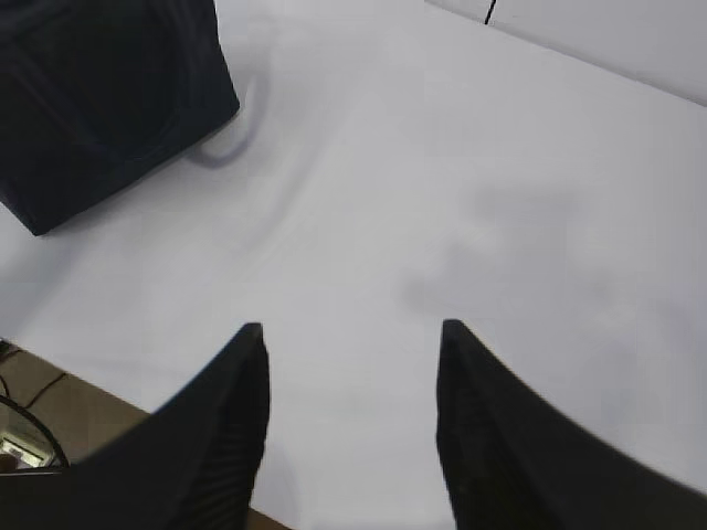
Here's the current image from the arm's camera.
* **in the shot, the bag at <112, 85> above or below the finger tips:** above
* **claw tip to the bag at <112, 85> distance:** 38.5 centimetres
